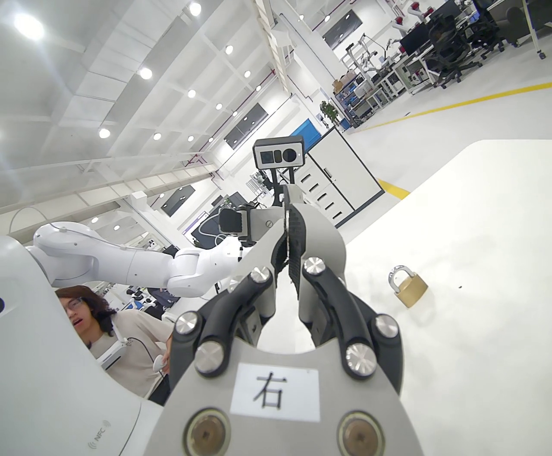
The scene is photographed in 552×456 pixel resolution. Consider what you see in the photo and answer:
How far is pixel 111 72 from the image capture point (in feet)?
8.917

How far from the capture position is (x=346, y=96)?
17.287ft

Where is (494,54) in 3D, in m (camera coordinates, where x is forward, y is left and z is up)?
(2.760, -3.254, 2.501)

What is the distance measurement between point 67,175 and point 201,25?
11.337 feet

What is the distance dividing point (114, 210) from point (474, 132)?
6077mm

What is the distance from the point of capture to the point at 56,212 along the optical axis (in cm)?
328.1

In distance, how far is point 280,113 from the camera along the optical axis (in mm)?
5798

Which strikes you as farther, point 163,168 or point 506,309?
point 163,168

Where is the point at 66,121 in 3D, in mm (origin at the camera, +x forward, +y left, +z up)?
(2752, 3121, 1433)

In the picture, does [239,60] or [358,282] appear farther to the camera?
[239,60]

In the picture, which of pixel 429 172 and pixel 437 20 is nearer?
pixel 429 172

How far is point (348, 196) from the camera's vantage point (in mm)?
2369

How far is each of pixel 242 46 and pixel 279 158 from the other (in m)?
5.474

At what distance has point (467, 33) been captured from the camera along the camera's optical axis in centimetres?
297.4

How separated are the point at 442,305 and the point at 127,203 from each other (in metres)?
5.567

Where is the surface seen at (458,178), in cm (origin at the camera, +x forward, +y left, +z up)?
(41.1, -36.6, 8.4)

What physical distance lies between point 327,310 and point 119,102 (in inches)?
178.53

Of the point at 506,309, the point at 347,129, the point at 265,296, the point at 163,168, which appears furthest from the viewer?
the point at 347,129

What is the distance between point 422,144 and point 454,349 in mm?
2970

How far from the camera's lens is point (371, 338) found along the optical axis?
0.222 ft

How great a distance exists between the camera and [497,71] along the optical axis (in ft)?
7.656

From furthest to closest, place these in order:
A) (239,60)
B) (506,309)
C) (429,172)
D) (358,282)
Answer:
(239,60) > (429,172) > (358,282) > (506,309)

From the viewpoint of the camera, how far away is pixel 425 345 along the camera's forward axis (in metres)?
0.243
